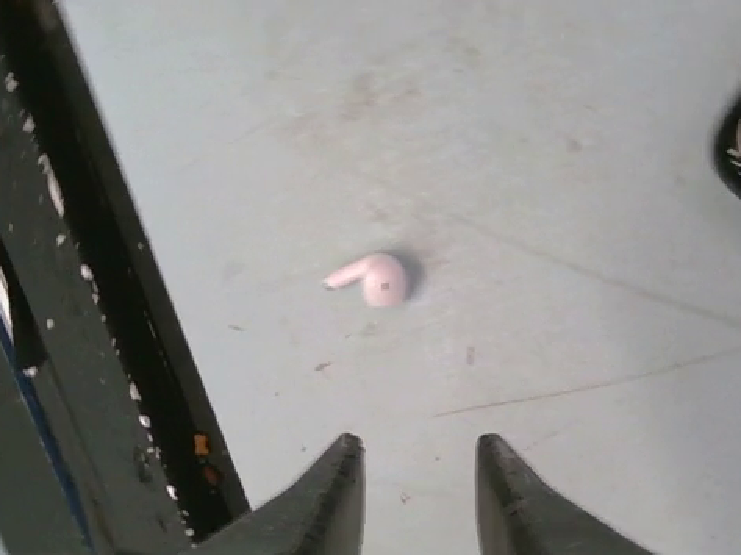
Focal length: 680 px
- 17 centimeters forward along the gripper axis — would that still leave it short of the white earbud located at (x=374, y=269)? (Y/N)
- N
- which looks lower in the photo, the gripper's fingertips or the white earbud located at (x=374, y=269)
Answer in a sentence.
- The gripper's fingertips are lower in the photo.
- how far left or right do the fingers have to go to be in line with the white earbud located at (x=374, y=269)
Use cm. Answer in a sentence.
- That's 1.5 centimeters to the left.
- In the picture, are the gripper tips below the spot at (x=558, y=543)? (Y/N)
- N.
